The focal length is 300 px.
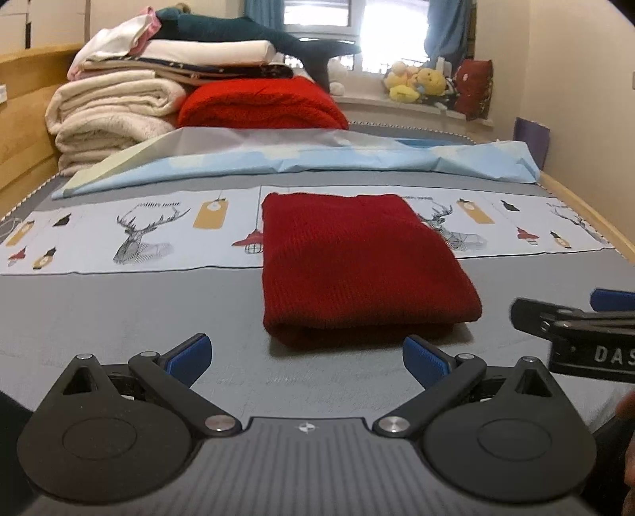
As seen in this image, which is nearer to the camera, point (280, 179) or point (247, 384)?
point (247, 384)

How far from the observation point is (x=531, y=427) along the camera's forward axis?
1.86 inches

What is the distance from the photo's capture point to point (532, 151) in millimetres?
1177

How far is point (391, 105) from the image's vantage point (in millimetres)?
1337

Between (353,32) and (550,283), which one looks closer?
(550,283)

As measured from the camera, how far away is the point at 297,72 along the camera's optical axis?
0.975 metres

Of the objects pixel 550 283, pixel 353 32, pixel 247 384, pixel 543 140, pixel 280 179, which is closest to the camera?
pixel 247 384

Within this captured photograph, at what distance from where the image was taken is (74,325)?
33.5 centimetres

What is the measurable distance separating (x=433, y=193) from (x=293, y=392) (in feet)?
2.124

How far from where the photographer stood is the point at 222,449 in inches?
1.98

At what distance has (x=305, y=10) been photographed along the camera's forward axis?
5.470 feet

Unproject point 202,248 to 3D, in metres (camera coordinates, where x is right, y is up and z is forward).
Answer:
(-0.190, 0.028, 0.497)

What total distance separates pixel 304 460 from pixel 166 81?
112.5 centimetres

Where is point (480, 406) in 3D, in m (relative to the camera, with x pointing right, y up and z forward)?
(0.044, -0.036, 0.060)

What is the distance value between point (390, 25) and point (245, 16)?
5.106 ft

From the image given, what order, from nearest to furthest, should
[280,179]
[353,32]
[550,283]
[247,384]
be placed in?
[247,384] < [550,283] < [280,179] < [353,32]

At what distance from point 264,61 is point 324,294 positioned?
919 mm

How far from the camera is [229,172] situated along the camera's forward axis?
785mm

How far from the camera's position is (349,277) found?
33.0 centimetres

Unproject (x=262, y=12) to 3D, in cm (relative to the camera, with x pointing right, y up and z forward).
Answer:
(-31.3, 164.8, 139.0)

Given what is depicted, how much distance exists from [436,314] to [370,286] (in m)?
0.085

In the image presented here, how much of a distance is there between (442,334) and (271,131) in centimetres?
81.4
